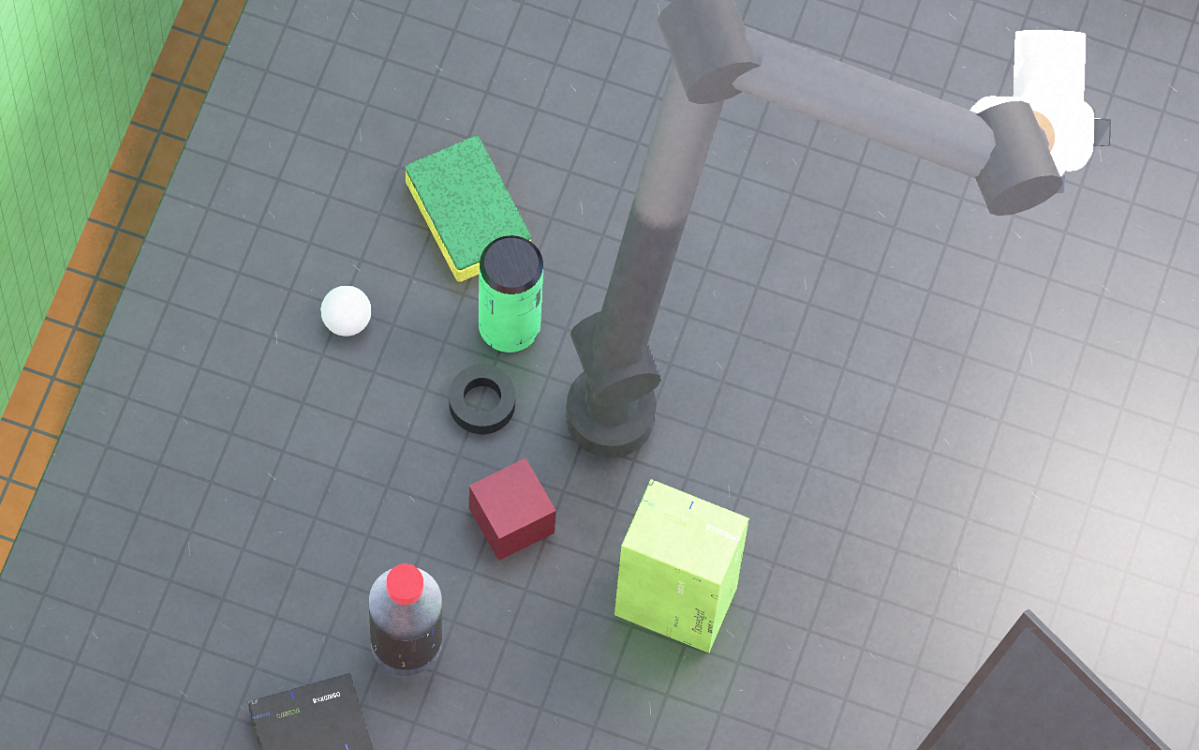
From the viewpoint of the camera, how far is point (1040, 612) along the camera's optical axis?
3.786 m

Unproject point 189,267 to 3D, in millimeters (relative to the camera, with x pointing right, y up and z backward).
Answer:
(-352, 92, -3882)

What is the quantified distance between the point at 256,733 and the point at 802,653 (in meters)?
0.458

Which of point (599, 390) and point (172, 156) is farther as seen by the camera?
point (172, 156)

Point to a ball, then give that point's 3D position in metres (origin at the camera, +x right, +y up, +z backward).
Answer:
(346, 310), at (-0.214, 0.054, -3.826)

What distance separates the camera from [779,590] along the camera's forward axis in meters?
3.787

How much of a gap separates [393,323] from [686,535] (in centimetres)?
38.7

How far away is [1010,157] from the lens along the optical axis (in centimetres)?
323.0

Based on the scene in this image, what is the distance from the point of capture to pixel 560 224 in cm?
390.8

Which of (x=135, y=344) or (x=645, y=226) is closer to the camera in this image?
(x=645, y=226)

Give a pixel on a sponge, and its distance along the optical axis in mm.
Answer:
(464, 203), 3879 mm

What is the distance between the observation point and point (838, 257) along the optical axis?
390.5 cm

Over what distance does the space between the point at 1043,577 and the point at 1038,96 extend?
47.3cm

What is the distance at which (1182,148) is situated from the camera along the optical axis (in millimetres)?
3955

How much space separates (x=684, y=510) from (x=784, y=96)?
51.6 centimetres

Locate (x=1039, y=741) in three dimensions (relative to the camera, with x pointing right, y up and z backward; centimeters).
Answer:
(35.4, -29.4, -364.0)

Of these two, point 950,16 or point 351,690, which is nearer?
point 351,690

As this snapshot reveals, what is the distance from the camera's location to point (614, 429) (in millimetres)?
3799

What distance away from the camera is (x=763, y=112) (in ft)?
12.976
